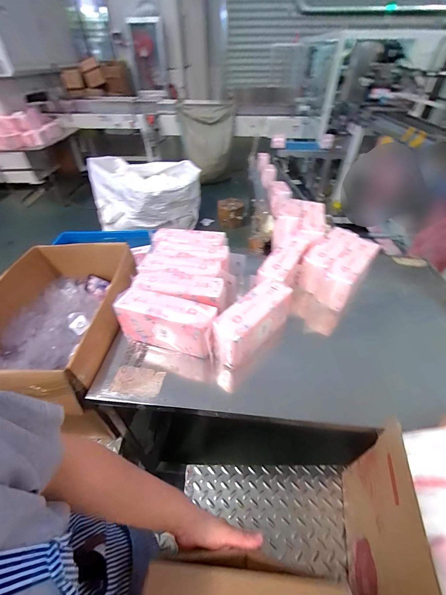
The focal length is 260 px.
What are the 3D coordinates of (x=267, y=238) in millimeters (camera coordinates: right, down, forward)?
(183, -242, 1064)

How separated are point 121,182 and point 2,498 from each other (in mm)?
2681

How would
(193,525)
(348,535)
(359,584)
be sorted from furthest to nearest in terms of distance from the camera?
1. (348,535)
2. (359,584)
3. (193,525)

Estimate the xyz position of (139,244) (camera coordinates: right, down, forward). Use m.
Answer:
(-0.580, -0.367, 1.796)

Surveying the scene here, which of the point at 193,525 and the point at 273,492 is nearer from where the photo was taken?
the point at 193,525

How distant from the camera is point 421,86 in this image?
171.4 cm

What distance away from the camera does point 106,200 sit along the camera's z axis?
2.385 metres

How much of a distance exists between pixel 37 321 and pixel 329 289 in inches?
38.22

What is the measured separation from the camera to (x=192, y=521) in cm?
37.3

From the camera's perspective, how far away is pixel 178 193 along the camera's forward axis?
2279mm

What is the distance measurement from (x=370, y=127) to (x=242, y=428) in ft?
7.778

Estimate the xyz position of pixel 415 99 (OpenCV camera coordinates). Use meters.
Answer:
(1.313, -1.349, 1.765)

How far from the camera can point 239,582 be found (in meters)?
0.331

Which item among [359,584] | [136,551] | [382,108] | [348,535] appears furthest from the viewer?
[382,108]

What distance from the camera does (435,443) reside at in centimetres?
48.8

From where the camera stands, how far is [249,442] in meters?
1.127

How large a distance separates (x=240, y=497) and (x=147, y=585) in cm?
48.3

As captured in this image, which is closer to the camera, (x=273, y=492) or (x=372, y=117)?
(x=273, y=492)

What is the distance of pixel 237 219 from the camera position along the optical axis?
2588 mm

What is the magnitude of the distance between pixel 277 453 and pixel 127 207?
216.3cm

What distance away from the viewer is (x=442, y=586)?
14.99 inches

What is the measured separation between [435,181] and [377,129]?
0.879 metres
